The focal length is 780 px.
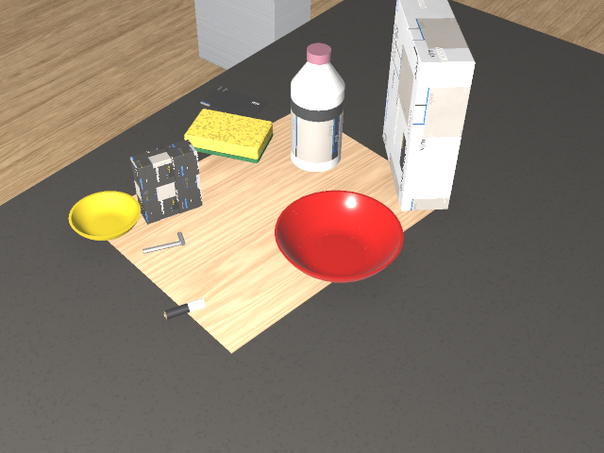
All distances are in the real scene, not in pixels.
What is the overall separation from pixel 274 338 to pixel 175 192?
233 millimetres

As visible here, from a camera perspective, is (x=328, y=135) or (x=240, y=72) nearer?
(x=328, y=135)

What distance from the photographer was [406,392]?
78.2 centimetres

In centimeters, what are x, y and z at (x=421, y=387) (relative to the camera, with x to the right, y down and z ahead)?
(12.1, 16.3, 78.7)

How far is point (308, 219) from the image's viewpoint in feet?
3.095

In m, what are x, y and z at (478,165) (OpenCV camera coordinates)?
(0.241, -0.083, 1.053)

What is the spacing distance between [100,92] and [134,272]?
5.425 feet

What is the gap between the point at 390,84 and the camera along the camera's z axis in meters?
1.021

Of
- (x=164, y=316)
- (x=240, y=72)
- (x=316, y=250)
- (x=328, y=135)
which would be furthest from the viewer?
(x=240, y=72)

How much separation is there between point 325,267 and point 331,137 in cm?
19.3

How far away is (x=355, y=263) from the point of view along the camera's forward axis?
0.908 metres

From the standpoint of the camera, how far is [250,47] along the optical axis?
94.47 inches

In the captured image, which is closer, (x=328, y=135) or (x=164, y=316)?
(x=164, y=316)

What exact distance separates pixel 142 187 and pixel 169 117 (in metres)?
0.234

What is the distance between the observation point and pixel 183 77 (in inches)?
98.34

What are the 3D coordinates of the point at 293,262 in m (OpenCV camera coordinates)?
(-0.010, 0.040, 0.859)

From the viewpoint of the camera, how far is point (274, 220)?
0.967m

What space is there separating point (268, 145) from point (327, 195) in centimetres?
16.7

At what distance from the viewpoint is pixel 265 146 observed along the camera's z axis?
1.068 meters

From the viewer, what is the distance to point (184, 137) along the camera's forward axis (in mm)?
1056

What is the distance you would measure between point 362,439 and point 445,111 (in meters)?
0.377

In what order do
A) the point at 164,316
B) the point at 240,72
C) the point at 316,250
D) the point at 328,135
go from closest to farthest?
the point at 164,316, the point at 316,250, the point at 328,135, the point at 240,72
